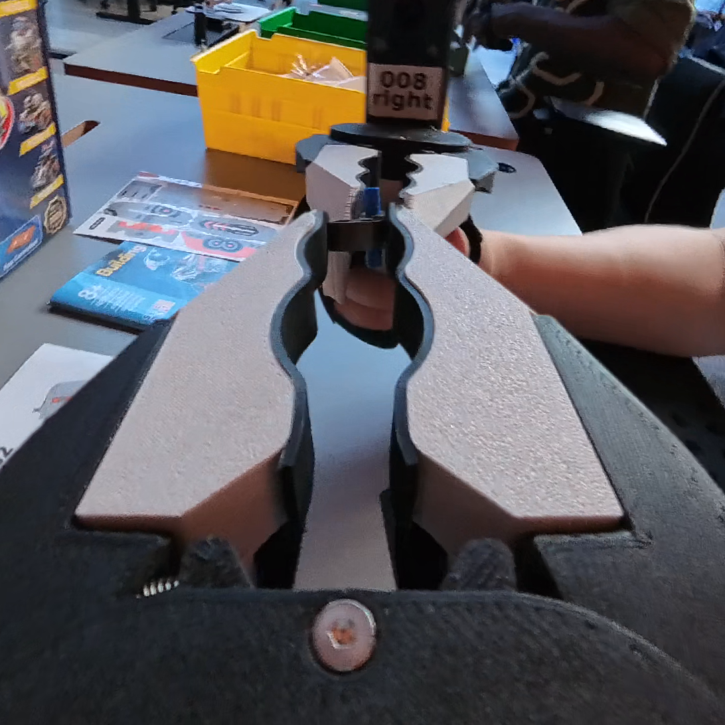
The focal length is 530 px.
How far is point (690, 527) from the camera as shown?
0.068m

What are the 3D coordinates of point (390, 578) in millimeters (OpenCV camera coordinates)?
(12, 96, 278)

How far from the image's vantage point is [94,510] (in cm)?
6.9

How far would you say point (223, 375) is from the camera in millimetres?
85

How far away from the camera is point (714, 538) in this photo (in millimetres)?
67

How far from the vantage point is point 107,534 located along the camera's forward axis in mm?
68

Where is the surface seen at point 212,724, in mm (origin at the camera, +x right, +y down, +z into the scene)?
(-13, 29, 51)

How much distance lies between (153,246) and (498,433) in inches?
16.51

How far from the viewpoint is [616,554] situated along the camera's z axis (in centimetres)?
6.6

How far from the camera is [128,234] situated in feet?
1.435

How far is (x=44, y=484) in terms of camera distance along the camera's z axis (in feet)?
0.236

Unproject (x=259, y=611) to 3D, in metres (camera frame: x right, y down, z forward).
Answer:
(-0.010, 0.023, 0.058)

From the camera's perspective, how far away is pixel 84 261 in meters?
0.409
